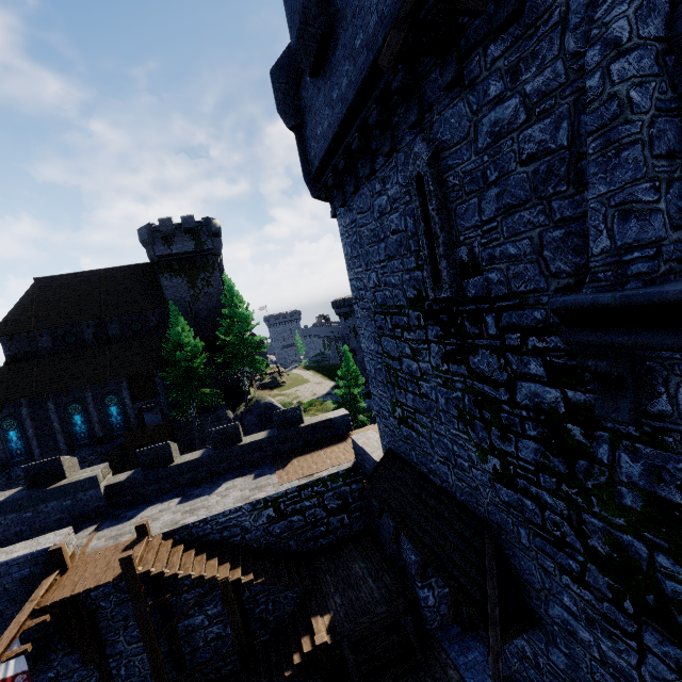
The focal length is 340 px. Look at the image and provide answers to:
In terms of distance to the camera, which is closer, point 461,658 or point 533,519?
point 533,519

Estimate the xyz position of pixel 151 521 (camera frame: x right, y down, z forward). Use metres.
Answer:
(-7.01, 6.69, 12.63)

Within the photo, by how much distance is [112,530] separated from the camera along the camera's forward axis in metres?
12.5

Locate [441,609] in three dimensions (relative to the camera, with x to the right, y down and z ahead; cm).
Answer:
(301, 802, 1020)

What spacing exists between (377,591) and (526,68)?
13283 mm

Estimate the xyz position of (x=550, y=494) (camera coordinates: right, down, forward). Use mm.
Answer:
(2970, 2184, 4836)

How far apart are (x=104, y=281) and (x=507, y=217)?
4237 cm

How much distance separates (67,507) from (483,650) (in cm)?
1548

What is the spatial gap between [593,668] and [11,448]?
138 ft

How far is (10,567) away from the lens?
10078mm

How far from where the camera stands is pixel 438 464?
25.4 ft

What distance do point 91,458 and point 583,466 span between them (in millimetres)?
39254

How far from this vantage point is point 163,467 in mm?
14898

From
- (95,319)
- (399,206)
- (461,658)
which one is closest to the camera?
(399,206)

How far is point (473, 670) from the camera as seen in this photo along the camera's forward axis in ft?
29.5

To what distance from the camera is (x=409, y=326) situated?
24.9 feet

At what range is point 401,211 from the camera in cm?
688

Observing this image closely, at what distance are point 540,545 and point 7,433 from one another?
137 ft

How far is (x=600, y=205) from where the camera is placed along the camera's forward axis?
3215mm

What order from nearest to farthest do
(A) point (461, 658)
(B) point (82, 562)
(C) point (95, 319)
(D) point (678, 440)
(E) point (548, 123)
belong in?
(D) point (678, 440) → (E) point (548, 123) → (A) point (461, 658) → (B) point (82, 562) → (C) point (95, 319)

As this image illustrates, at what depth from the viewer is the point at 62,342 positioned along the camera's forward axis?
33.8 meters

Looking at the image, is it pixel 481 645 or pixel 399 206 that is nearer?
pixel 399 206

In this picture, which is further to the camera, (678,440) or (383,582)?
(383,582)
